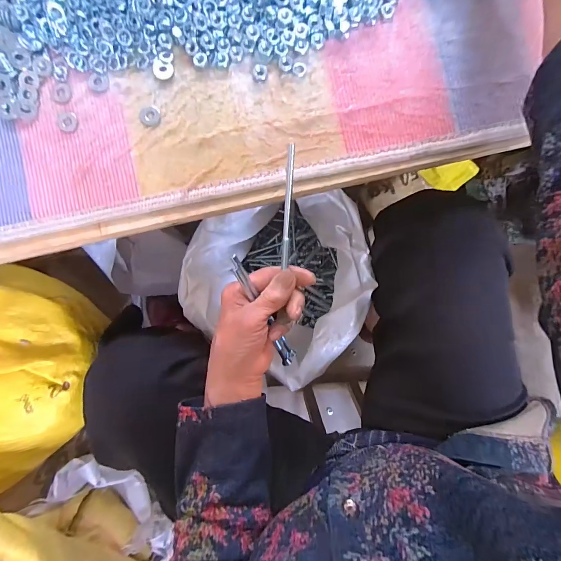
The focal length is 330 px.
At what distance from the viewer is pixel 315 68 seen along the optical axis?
31.9cm

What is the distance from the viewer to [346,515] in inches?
9.69

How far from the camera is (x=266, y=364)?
334 millimetres

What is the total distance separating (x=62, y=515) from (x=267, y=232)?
22.08 inches

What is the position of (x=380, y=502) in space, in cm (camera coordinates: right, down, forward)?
(7.6, 17.0, 25.3)

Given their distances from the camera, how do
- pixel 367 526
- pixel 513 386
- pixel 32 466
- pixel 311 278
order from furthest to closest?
pixel 32 466 > pixel 513 386 > pixel 311 278 > pixel 367 526

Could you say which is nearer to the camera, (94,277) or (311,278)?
(311,278)

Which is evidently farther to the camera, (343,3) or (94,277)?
(94,277)

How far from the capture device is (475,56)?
320 millimetres

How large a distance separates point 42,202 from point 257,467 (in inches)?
12.96

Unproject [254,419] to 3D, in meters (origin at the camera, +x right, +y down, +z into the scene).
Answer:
(-0.026, 0.141, 0.335)

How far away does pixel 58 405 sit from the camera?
40.0 cm

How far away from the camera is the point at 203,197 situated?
0.314 m

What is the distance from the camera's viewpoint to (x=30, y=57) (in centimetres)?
31.6

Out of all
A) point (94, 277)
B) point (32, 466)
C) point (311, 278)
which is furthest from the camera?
point (94, 277)

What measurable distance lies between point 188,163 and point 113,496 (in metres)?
0.506

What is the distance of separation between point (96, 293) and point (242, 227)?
273 mm

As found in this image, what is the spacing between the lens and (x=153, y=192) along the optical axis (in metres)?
0.313

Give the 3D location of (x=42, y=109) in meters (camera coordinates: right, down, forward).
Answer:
(-0.229, -0.165, 0.318)

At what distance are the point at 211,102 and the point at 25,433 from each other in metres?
0.424

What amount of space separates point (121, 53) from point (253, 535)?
1.569 ft

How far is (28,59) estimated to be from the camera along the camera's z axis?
1.034 feet

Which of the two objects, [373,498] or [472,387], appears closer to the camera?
[373,498]
